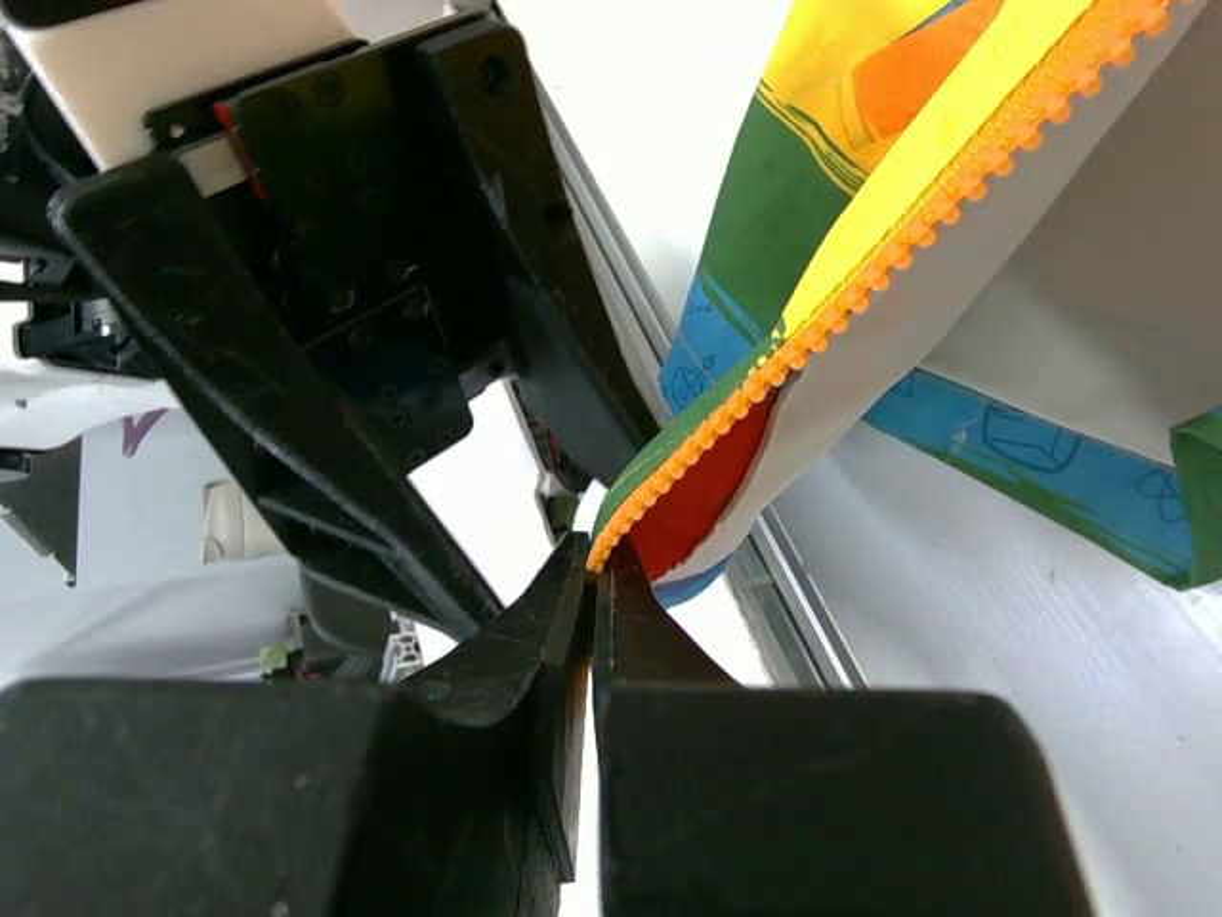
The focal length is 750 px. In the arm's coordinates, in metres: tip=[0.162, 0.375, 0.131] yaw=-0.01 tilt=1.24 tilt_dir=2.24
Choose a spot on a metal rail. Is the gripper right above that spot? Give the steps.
Metal rail: pixel (802, 612)
Going straight down, the gripper lands at: (977, 514)
Offset right in the image ≈ -0.071 m
Offset up in the image ≈ -0.044 m
Image right, in the arm's axes = (cos(yaw), sin(yaw)) = (cos(-0.01), sin(-0.01)) = (1.000, -0.010)
Image up, in the arm's axes = (-sin(yaw), cos(yaw)) = (0.010, 1.000)
Move = offset right × image right + offset up × image up = -0.071 × (1.000, -0.010) + (-0.044) × (0.010, 1.000) = (-0.071, -0.043) m
New position = tip + move = (0.162, 0.375) + (-0.071, -0.043) = (0.091, 0.332) m
Distance to move = √((-0.071)² + (-0.043)²) = 0.083 m
Lined up (within 0.02 m)? 0.083 ≥ 0.02, so no
